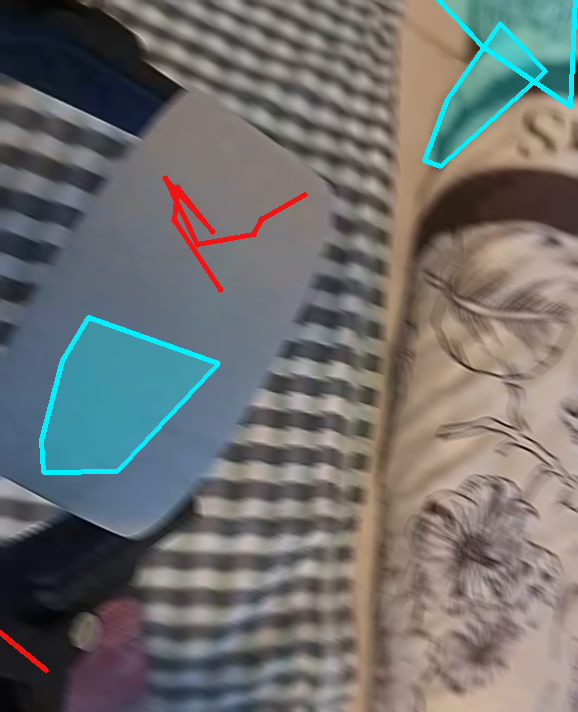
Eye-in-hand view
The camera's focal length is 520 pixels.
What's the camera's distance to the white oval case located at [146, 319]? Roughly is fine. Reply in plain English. Relative to the camera, the white oval case located at [146, 319] sits at a depth of 6 centimeters.
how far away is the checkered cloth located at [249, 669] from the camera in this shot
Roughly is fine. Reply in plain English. The checkered cloth located at [249, 669] lies at roughly 23 centimeters from the camera.
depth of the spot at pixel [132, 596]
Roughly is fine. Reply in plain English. The spot at pixel [132, 596] is at a depth of 21 centimeters.
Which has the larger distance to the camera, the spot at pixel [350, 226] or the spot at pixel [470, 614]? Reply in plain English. Of the two, the spot at pixel [350, 226] and the spot at pixel [470, 614], the farther is the spot at pixel [350, 226].
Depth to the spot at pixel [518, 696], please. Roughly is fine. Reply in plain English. The camera depth at the spot at pixel [518, 696] is 22 centimeters.
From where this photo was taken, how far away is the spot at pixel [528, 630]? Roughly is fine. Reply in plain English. The camera depth at the spot at pixel [528, 630] is 23 centimeters.
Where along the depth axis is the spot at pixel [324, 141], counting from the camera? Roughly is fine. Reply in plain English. Looking through the camera, the spot at pixel [324, 141] is about 28 centimeters away.
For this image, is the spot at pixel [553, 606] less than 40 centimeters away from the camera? yes
